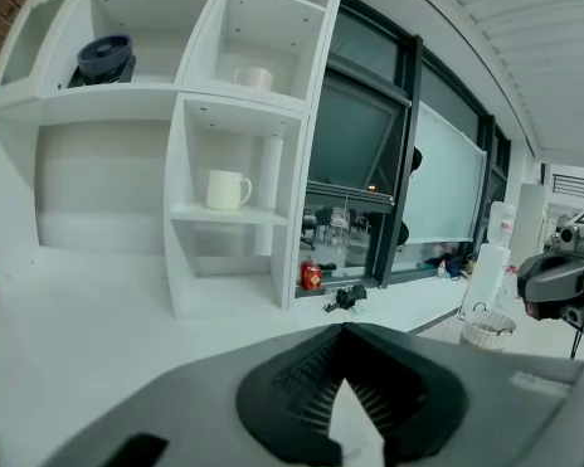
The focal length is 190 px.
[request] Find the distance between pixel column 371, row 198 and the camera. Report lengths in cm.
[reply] 121
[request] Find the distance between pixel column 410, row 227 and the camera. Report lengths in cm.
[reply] 149
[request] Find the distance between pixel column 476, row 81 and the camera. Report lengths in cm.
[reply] 109
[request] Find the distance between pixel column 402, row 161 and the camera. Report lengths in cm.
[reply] 119
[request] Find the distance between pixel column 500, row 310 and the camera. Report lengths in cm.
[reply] 140
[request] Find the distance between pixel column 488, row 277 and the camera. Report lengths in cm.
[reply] 128
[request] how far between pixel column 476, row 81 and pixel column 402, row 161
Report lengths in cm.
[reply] 157
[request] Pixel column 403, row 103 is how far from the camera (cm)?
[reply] 108
